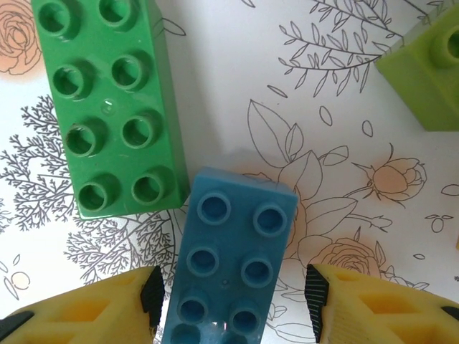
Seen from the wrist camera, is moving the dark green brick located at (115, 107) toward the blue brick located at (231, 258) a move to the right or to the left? Right.
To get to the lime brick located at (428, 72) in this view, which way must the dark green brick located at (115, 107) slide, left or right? Right.
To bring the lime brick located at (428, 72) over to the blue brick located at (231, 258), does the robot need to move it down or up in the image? Down.
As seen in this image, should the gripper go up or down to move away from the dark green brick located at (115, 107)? Down.
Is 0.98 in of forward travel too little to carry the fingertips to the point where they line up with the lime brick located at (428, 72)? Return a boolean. False
